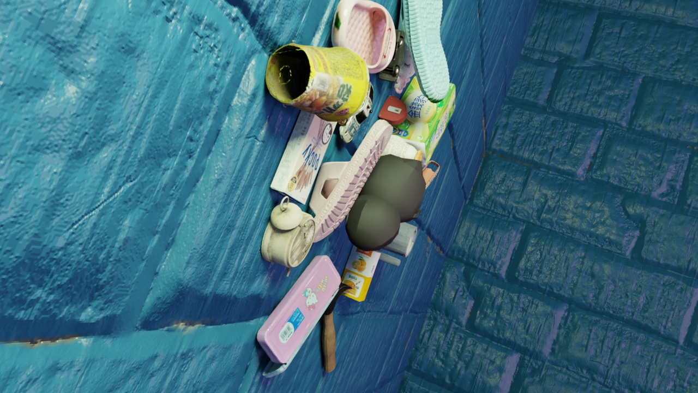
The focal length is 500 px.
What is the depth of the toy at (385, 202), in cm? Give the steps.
Opposite edges: (413, 159), (362, 250)
True size ≈ 19.6 cm
Size in the image = sqrt((413 - 362)^2 + (250 - 159)^2) = 104 px
Depth = focal length * true size / size in the image = 500 * 19.6 / 104 = 94.2 cm
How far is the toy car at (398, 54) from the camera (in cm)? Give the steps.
Opposite edges: (403, 31), (383, 80)
True size ≈ 9.6 cm
Size in the image = sqrt((403 - 383)^2 + (80 - 31)^2) = 53 px
Depth = focal length * true size / size in the image = 500 * 9.6 / 53 = 90.6 cm
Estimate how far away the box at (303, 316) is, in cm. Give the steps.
Opposite edges: (334, 266), (263, 374)
True size ≈ 23.4 cm
Size in the image = sqrt((334 - 263)^2 + (374 - 266)^2) = 129 px
Depth = focal length * true size / size in the image = 500 * 23.4 / 129 = 90.7 cm
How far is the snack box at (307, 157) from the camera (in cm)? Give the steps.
Opposite edges: (317, 116), (287, 195)
True size ≈ 12.4 cm
Size in the image = sqrt((317 - 287)^2 + (195 - 116)^2) = 85 px
Depth = focal length * true size / size in the image = 500 * 12.4 / 85 = 72.9 cm
